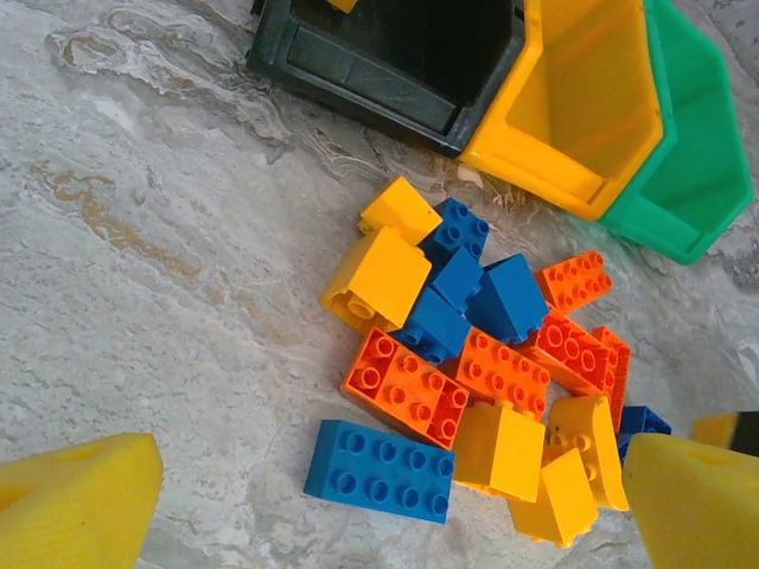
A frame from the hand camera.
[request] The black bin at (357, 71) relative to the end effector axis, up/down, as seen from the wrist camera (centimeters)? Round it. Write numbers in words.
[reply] Seven centimetres up
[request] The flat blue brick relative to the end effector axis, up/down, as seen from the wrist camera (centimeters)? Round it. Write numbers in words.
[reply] Nine centimetres down
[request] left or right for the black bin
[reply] Left
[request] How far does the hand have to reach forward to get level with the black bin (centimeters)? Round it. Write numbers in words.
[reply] Seventeen centimetres
